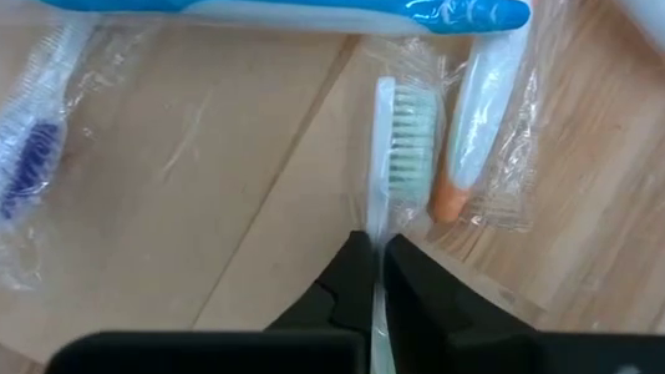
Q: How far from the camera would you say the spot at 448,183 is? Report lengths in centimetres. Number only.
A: 10.9
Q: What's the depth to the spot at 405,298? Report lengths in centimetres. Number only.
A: 7.7
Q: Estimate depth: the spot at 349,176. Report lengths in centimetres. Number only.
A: 11.1
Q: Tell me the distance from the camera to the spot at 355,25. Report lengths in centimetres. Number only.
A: 9.5
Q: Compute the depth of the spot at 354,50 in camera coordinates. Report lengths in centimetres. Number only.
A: 10.8
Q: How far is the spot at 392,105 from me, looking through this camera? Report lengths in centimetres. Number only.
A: 10.7
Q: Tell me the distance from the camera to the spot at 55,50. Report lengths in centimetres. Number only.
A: 9.9
